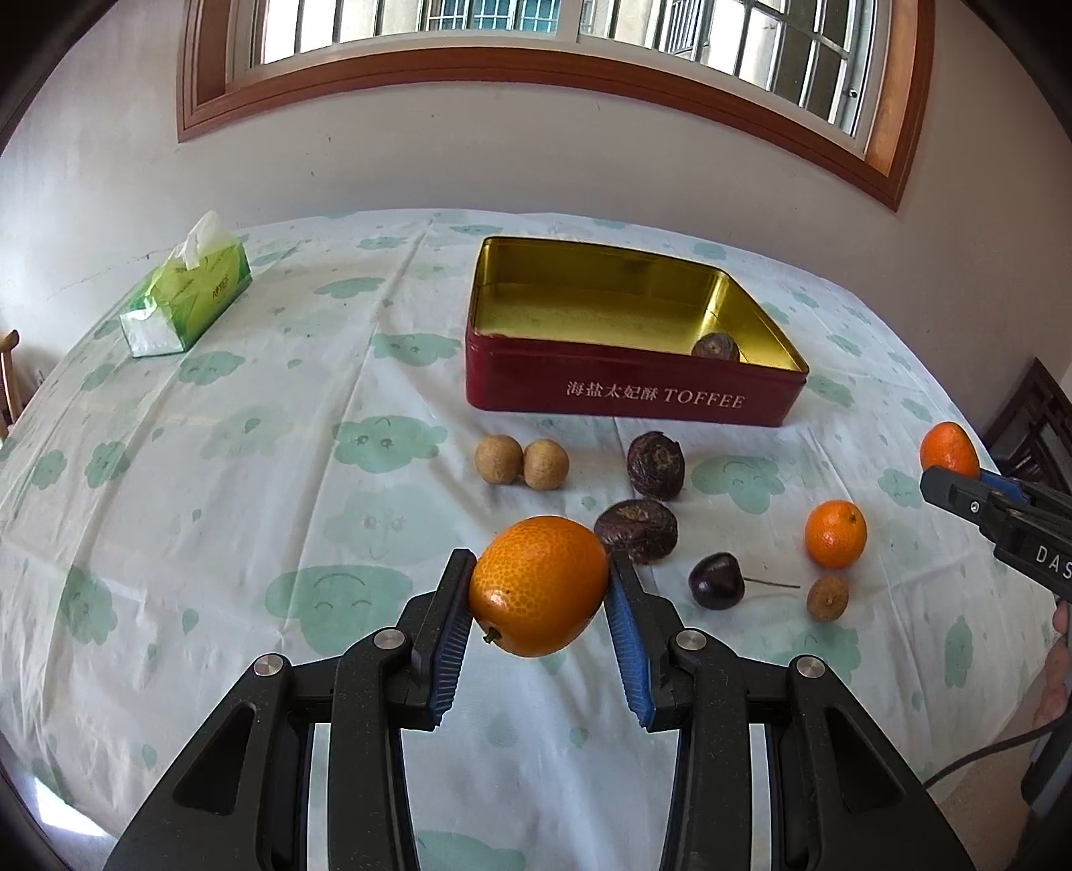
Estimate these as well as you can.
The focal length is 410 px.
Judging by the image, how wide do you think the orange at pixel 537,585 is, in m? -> 0.033 m
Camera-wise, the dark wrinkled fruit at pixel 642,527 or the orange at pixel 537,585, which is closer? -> The orange
